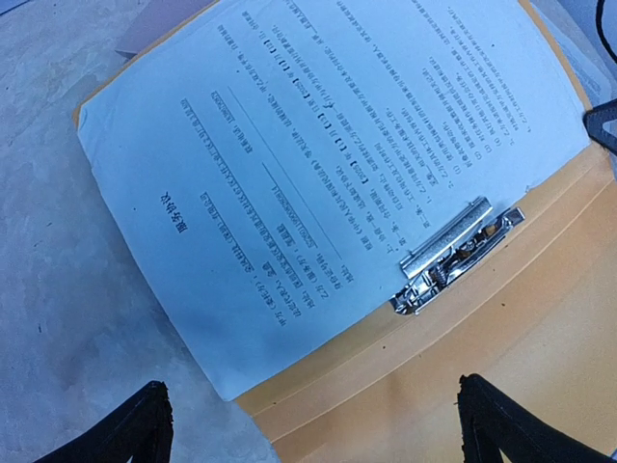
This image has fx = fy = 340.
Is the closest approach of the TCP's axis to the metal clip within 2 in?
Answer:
Nope
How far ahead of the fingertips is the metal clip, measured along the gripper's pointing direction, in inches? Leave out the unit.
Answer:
3.9
